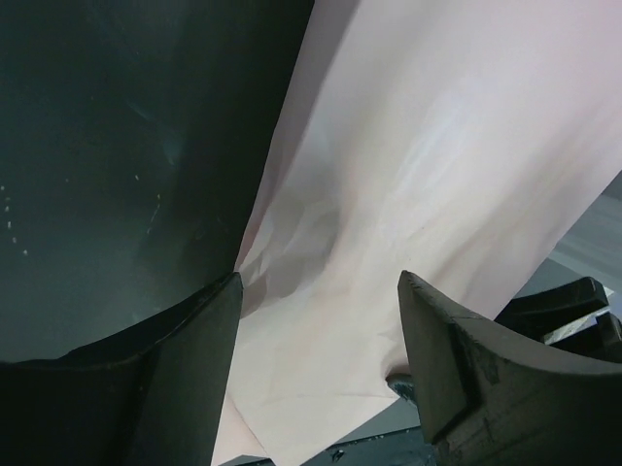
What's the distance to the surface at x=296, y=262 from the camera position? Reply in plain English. Measured from the camera, the surface at x=296, y=262 is 156mm away.
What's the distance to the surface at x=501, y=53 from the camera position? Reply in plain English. Measured from the camera, the surface at x=501, y=53 is 152mm away.
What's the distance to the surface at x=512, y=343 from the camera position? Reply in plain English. Measured from the camera, the surface at x=512, y=343 is 81mm away.
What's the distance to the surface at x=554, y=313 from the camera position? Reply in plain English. Measured from the camera, the surface at x=554, y=313 is 240mm away.
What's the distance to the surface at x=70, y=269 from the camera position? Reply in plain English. Measured from the camera, the surface at x=70, y=269 is 152mm away.
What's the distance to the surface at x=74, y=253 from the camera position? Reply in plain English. Measured from the camera, the surface at x=74, y=253 is 150mm away.
